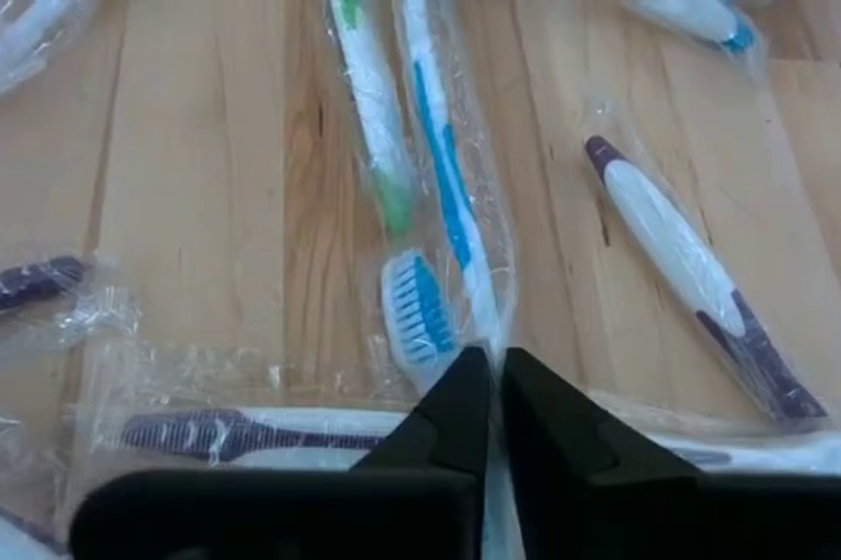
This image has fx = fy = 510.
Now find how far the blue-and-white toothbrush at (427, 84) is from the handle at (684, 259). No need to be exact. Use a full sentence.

The segment joining the handle at (684, 259) and the blue-and-white toothbrush at (427, 84) has a length of 9 centimeters.

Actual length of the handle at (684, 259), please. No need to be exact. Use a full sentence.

From one end to the other, the handle at (684, 259) is roughly 10 centimeters.

